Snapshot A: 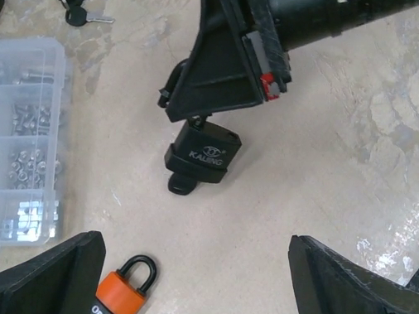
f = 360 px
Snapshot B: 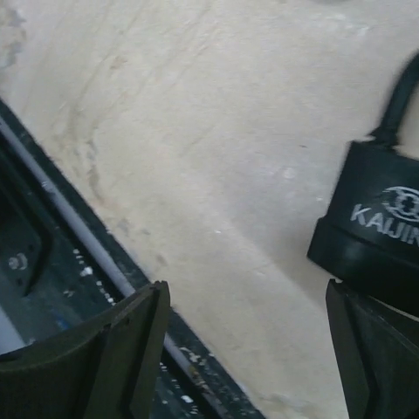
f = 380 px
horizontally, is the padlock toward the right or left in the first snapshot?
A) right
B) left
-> B) left
